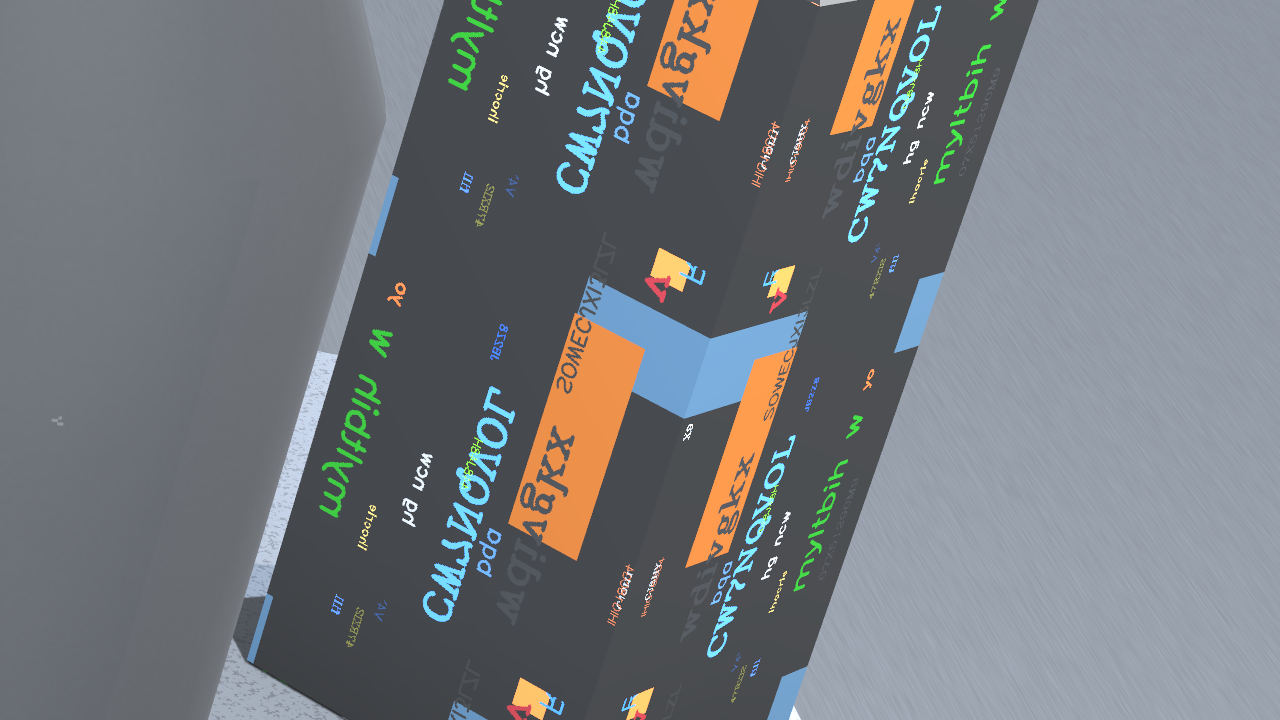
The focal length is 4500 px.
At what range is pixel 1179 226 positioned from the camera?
4295 mm

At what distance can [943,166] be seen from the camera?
2.859 feet

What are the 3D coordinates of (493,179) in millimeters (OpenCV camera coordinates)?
(-27, -34, 836)

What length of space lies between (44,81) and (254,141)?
0.076 ft

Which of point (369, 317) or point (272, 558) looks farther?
point (272, 558)

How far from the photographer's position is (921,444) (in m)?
3.526

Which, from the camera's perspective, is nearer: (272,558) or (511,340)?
(511,340)

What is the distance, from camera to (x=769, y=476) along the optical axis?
2.843 feet

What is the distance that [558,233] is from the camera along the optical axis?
83.1 centimetres

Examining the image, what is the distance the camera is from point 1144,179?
440.9 cm

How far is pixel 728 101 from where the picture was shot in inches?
31.80

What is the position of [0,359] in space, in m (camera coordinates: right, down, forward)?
(-0.061, 0.000, 0.427)

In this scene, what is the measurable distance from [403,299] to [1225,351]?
3.178 meters

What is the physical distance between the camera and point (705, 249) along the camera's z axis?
815mm

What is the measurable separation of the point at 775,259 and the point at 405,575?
9.8cm

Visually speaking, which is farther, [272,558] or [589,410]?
[272,558]

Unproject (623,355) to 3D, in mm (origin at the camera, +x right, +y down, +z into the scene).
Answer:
(-3, -1, 827)

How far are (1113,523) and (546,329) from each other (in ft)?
8.816

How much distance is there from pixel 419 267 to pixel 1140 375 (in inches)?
119.47

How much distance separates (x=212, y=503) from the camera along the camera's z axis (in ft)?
1.483

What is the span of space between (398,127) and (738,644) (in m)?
2.994
